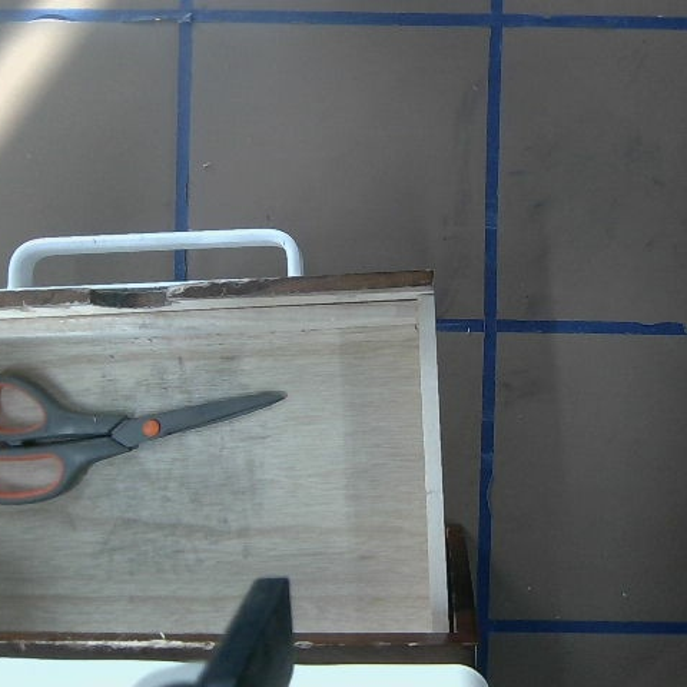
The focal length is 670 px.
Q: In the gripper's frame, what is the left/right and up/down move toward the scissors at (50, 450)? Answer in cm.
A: Left: 24.2 cm, down: 2.7 cm.
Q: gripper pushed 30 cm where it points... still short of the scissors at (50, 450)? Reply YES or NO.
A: NO.
